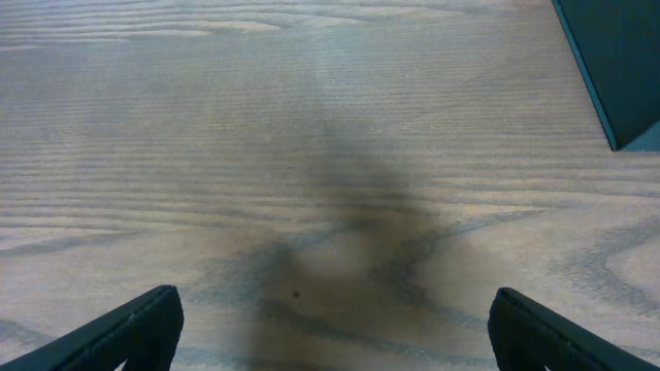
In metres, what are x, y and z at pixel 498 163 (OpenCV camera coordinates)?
(0.109, -0.015, 0.219)

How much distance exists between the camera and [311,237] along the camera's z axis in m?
0.204

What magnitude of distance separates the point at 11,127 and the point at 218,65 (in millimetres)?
165

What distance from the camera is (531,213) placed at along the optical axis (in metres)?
0.203

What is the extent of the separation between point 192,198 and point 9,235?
0.121 metres

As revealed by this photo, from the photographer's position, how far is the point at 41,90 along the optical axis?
0.273 metres

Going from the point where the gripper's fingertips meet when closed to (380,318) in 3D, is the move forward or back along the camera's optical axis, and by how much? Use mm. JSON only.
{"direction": "forward", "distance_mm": 86}

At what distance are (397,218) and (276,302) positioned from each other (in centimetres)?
8.6

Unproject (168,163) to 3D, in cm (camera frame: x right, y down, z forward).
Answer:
(-11.5, -1.6, 23.4)

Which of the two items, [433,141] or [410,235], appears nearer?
[410,235]

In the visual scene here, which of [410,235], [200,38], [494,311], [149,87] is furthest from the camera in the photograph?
[200,38]

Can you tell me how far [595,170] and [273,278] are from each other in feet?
0.700

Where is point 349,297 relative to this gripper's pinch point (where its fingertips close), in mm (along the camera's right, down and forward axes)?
(10, 29, 92)

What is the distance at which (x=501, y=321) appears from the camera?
0.289 ft

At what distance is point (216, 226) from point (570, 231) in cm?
21.5

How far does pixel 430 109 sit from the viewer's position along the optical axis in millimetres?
241

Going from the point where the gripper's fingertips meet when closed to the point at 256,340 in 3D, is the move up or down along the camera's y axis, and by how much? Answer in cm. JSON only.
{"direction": "down", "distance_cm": 5.0}

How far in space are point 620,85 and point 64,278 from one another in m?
0.372

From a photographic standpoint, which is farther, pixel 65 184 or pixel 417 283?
pixel 65 184

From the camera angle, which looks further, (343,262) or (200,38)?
(200,38)

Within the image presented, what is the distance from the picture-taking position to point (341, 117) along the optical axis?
0.795ft

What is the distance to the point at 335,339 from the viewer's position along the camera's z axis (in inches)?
7.02

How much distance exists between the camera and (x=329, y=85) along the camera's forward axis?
25.7 centimetres

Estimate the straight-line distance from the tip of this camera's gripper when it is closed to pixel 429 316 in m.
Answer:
0.107

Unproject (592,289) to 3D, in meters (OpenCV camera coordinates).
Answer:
(0.142, 0.057, 0.182)

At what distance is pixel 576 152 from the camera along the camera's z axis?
0.719 ft

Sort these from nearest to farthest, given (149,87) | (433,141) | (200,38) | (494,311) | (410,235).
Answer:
1. (494,311)
2. (410,235)
3. (433,141)
4. (149,87)
5. (200,38)
